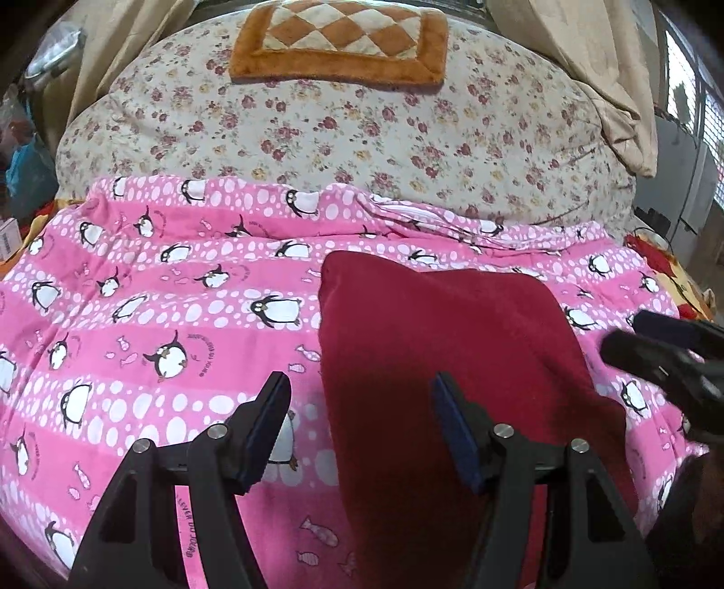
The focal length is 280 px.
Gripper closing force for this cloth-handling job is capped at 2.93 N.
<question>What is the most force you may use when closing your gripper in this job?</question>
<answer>The gripper closing force is capped at 2.93 N.</answer>
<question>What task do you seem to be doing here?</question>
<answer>Handling or folding a cloth item</answer>
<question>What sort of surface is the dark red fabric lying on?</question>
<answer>A bed-like surface with a patterned sheet</answer>
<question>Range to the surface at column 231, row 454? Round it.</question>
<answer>About 7 centimetres.</answer>
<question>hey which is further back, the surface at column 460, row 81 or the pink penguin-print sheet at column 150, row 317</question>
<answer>The surface at column 460, row 81.</answer>
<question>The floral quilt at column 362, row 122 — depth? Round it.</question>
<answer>About 41 centimetres.</answer>
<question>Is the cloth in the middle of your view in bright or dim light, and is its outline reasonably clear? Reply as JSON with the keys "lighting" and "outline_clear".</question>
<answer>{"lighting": "bright", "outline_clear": true}</answer>
